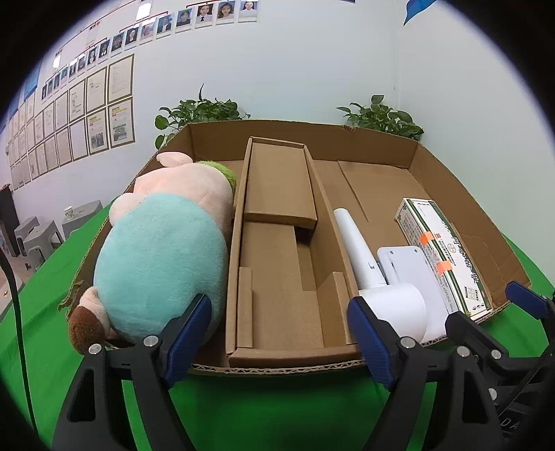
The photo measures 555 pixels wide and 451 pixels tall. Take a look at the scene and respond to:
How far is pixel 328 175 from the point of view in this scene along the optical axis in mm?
337

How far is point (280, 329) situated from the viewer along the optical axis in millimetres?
133

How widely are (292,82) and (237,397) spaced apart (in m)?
1.265

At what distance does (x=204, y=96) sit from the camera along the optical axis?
3.078 ft

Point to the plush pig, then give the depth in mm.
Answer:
(160,257), 103 mm

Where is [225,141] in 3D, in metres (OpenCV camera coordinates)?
(-0.093, -0.170, 0.332)

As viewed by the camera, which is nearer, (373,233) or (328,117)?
(373,233)

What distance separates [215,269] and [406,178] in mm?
399

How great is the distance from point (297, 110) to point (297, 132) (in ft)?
2.865

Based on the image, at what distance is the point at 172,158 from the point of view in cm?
18.2

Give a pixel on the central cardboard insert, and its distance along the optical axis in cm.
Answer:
[278, 243], 18.4 cm

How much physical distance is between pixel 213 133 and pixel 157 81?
1.103 meters

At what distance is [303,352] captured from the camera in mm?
97

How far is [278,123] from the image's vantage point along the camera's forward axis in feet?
1.048

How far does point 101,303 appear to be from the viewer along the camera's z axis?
8.6 centimetres

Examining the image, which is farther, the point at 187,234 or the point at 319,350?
the point at 187,234

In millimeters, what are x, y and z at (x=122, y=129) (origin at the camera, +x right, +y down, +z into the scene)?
(-1020, -718, 966)

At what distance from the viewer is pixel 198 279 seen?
4.41 inches

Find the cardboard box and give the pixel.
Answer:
(461,194)

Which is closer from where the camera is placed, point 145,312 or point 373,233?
point 145,312
